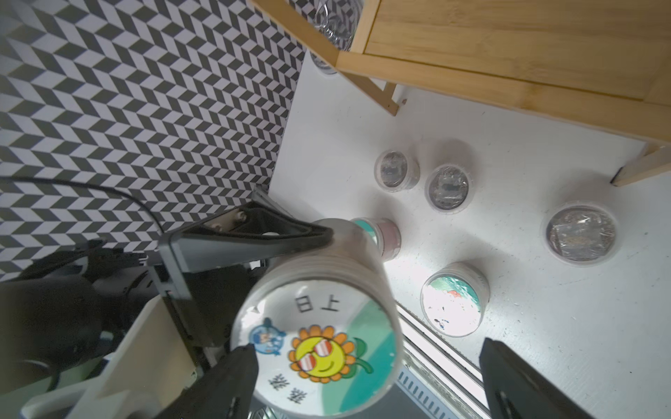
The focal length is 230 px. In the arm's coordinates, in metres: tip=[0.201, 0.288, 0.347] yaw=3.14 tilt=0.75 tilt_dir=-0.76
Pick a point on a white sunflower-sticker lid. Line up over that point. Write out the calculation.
White sunflower-sticker lid: pixel (319, 348)
Spot straight below the gripper: (381, 332)
Offset right in the image: about -0.029 m
Offset up in the image: about -0.009 m
Image right, in the arm's axes = (cos(yaw), sin(yaw)) = (cos(3.14), sin(3.14)) = (-1.000, 0.002)
Image up, in the arm's axes = (-sin(yaw), cos(yaw)) = (-0.002, -1.000)
Move = offset right * image right + offset up * image up = -0.029 * (-1.000, 0.002) + (-0.009) * (-0.002, -1.000) = (0.029, 0.009) m
New position = tip + move = (0.201, 0.288) + (0.029, 0.009) = (0.230, 0.297) m
Distance to move = sqrt(0.029^2 + 0.009^2) = 0.030 m
Lined up to begin with (within 0.02 m)? 0.030 >= 0.02, so no
